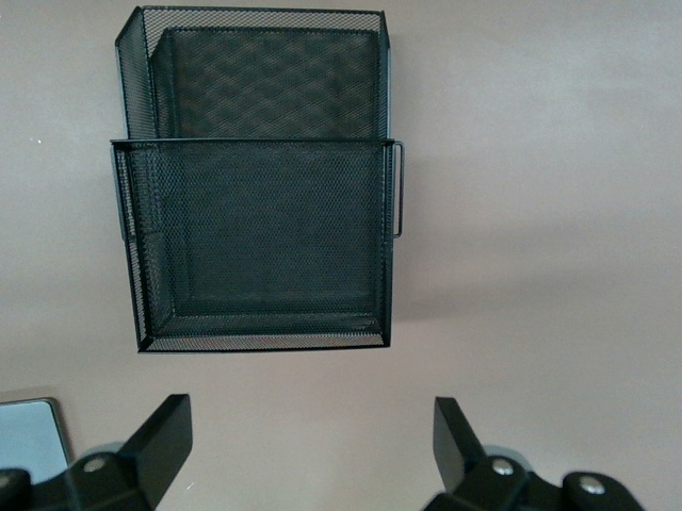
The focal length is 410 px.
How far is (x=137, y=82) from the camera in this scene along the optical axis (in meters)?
0.396

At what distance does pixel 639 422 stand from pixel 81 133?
2.845 ft

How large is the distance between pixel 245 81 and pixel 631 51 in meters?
0.471

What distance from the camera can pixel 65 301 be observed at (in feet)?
1.748

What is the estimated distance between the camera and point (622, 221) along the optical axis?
54.6cm

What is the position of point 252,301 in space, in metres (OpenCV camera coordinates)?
(-0.118, 0.058, 0.532)

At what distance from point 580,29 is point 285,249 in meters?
0.447

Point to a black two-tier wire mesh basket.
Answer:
(255,181)

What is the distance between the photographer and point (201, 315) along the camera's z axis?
0.482 meters

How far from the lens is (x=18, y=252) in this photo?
517mm

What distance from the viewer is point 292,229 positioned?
1.681 feet

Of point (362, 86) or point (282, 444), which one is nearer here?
point (362, 86)

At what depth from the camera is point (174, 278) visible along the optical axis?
486mm

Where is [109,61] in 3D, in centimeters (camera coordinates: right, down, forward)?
(-27.3, -22.9, 47.6)

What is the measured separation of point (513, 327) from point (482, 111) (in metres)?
0.293

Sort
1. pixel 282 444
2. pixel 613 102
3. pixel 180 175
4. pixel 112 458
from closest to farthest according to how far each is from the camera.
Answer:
1. pixel 112 458
2. pixel 180 175
3. pixel 613 102
4. pixel 282 444

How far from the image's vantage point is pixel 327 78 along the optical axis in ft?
1.604

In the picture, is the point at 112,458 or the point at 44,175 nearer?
the point at 112,458
